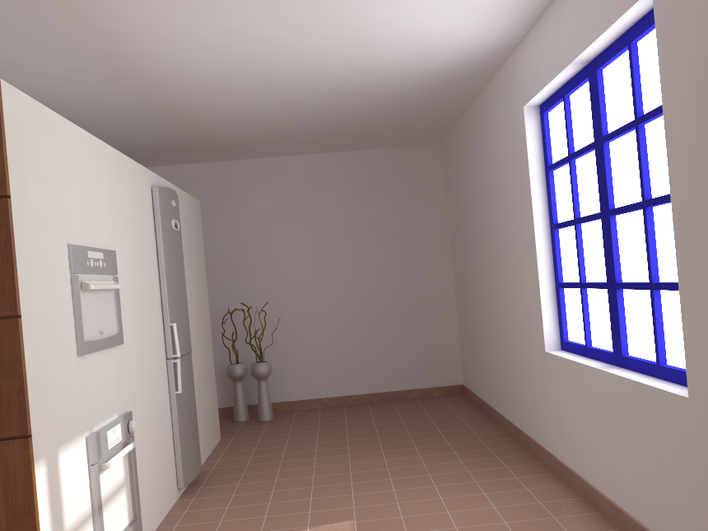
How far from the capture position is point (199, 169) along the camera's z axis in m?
7.18

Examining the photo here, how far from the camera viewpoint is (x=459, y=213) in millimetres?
6594

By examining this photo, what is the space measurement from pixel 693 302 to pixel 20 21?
3013 millimetres

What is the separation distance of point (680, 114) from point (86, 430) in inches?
99.5

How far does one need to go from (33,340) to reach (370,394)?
4.90m

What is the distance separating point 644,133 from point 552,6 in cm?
99

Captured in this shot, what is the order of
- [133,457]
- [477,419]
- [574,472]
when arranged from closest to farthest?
[133,457] → [574,472] → [477,419]

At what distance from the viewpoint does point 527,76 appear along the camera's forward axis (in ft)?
13.5

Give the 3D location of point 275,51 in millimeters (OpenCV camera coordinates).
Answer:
(-426, -1162, 3997)

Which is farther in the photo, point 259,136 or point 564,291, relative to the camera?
point 259,136

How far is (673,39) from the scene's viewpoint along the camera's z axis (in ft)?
7.93

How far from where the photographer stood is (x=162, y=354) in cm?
437

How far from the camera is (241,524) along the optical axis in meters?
3.82

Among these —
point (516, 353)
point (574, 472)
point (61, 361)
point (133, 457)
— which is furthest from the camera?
point (516, 353)

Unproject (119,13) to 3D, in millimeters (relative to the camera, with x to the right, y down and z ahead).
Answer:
(-1043, -1122, 3294)

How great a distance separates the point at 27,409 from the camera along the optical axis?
244 centimetres

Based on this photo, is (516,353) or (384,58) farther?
(516,353)

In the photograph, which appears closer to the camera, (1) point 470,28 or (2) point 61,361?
(2) point 61,361

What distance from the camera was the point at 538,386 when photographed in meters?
4.43

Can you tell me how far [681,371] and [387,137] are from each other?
170 inches

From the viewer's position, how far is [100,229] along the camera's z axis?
3398 mm

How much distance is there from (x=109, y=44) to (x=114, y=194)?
0.75 m

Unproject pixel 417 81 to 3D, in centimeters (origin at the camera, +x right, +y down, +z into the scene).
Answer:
(42, -122, 484)
